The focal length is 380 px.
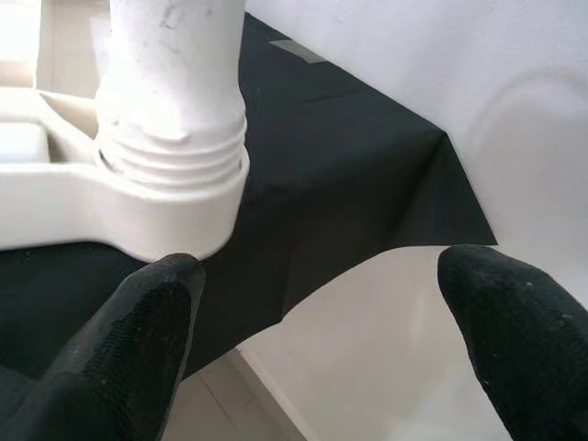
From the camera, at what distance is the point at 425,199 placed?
1.192 feet

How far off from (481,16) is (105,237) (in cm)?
31.0

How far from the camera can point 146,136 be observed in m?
0.151

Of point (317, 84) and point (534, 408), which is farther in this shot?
point (317, 84)

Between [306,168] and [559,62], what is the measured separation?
0.637 feet

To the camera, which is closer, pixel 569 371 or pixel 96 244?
pixel 569 371

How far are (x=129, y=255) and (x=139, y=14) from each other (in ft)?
0.360

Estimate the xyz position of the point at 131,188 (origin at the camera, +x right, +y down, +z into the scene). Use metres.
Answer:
(-0.070, -0.014, 0.160)

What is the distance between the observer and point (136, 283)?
0.252 feet

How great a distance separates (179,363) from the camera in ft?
0.278

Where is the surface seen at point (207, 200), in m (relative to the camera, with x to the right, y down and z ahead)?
(-0.041, -0.010, 0.174)

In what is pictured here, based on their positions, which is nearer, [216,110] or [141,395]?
[141,395]

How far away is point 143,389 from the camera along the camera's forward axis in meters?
0.066

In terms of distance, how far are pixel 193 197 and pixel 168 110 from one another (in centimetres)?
3.8

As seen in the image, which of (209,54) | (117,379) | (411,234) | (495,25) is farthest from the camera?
(411,234)

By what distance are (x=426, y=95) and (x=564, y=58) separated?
4.18 inches

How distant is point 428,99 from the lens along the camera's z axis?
13.54 inches

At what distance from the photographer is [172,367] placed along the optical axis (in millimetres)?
79

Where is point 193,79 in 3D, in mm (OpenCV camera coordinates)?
(-41, -56, 147)

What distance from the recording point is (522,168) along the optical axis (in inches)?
11.91

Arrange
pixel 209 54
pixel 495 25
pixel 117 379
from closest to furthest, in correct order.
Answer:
1. pixel 117 379
2. pixel 209 54
3. pixel 495 25

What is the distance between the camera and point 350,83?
383 mm
